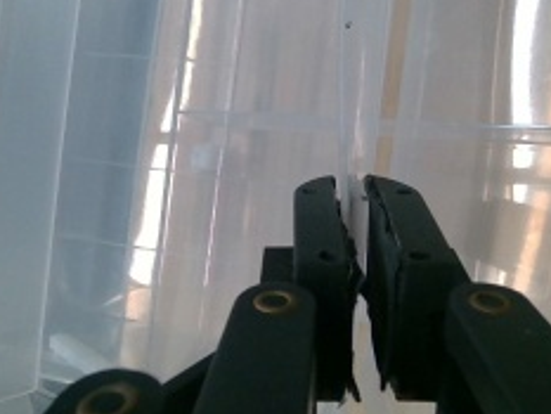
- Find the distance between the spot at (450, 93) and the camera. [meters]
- 0.280 m.
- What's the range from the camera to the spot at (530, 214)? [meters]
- 0.256 m.
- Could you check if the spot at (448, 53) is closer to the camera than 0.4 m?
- Yep.
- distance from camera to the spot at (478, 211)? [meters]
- 0.270 m.
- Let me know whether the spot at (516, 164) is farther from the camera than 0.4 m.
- Nope.
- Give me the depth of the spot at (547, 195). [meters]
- 0.252 m.
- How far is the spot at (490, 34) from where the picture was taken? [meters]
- 0.268 m.
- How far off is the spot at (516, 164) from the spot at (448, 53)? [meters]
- 0.073 m.
